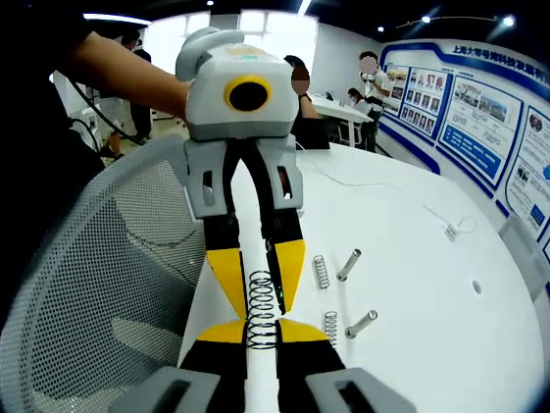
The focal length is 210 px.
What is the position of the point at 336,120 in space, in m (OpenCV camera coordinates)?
(0.729, -1.020, 2.209)

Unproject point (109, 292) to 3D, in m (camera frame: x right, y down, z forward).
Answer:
(-0.177, 0.089, 0.153)

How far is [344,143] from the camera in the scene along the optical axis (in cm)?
233.6

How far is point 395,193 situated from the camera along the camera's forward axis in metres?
0.545

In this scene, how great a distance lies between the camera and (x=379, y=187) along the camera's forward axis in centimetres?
55.2

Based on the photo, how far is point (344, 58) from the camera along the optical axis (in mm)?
3425

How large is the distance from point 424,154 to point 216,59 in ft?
11.003

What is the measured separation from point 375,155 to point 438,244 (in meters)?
0.526

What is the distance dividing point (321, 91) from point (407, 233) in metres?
4.321

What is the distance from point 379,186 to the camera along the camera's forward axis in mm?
560

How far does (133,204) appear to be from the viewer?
0.214m

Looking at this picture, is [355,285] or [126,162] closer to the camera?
[126,162]

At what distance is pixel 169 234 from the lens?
267 millimetres

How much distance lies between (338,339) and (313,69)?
4707mm

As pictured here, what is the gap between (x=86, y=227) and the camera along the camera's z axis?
5.72 inches

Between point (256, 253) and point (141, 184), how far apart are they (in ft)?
0.631

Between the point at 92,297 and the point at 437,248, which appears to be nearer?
the point at 92,297

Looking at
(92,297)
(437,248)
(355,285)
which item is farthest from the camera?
(437,248)

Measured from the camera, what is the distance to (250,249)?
307mm

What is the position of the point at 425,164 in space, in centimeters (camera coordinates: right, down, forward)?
(223.0, -66.8, 241.5)

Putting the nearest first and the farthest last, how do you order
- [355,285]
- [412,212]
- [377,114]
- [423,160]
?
1. [355,285]
2. [412,212]
3. [377,114]
4. [423,160]

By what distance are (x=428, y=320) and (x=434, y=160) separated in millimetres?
2928

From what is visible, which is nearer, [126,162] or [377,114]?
[126,162]
